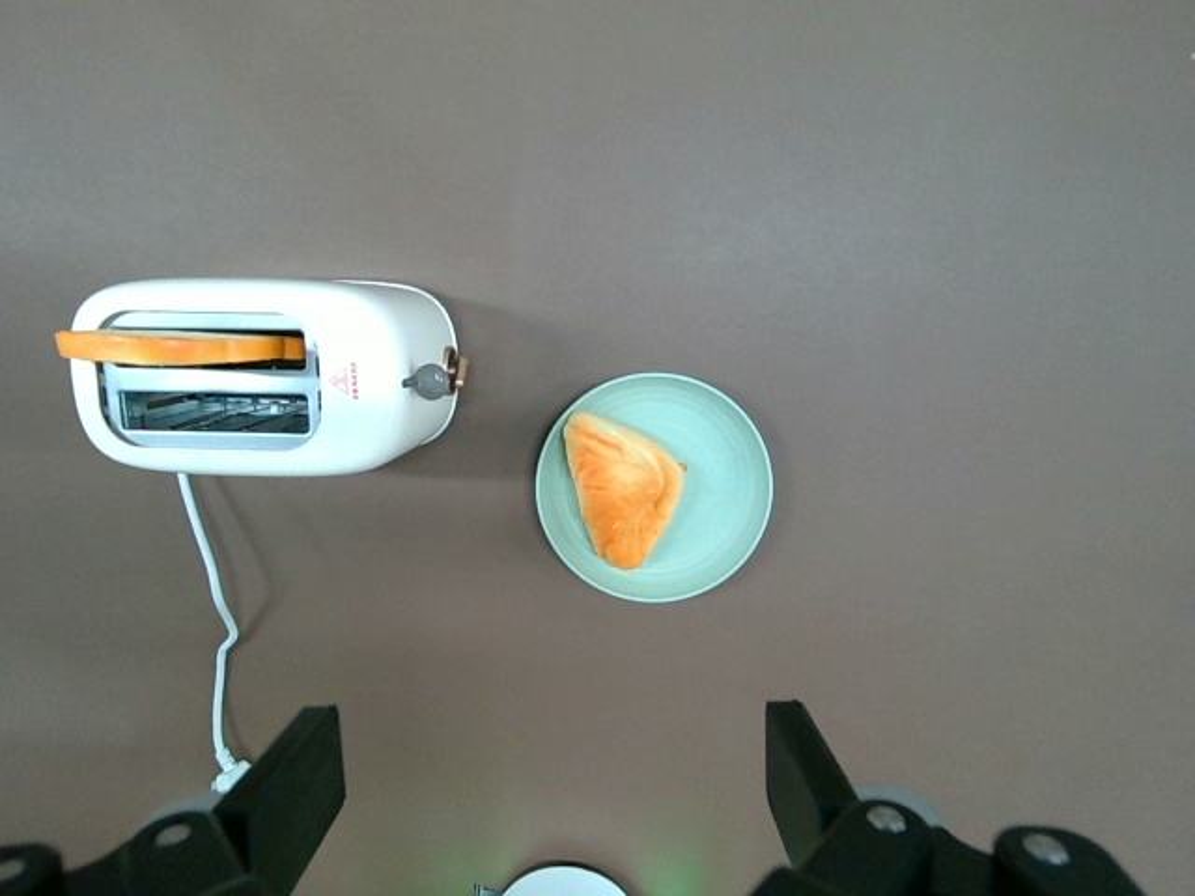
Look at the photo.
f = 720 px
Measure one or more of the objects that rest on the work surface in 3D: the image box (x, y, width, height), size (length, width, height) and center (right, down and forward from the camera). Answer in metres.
1. light green plate: [536, 373, 237, 230]; [0.199, 0.197, 0.016]; [0.049, 0.035, 0.627] m

